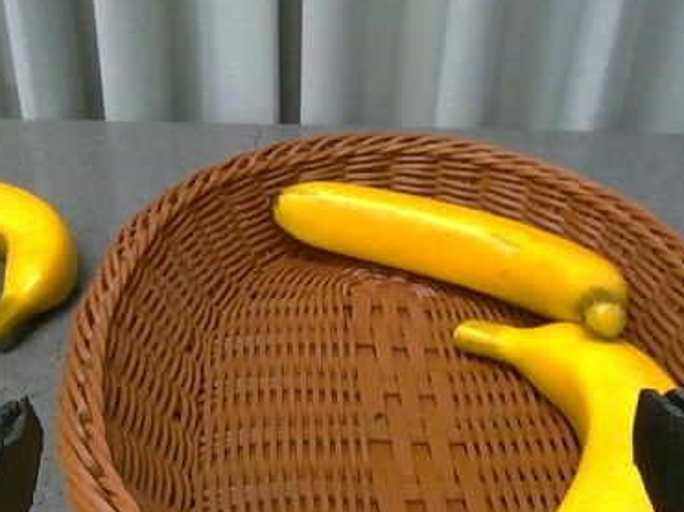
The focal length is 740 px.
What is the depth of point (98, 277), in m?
0.312
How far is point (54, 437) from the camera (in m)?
0.315
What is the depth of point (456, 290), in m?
0.391
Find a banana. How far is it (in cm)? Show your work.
Location: (506, 258)
Edge pixels: (281, 192), (625, 298)
Size in the image = √((625 − 281)² + (298 − 192)²) = 360 px
Physical size ≈ 17.7 cm
Depth = focal length × physical size ÷ size in the image = 740 × 17.7 ÷ 360 = 36.4 cm
